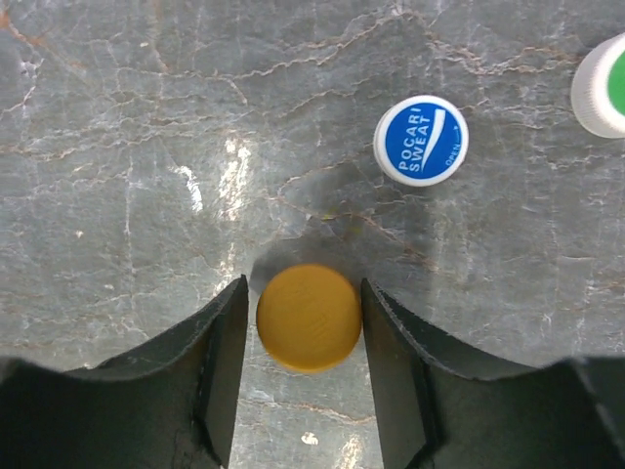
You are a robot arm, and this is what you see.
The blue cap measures 0.030 m across.
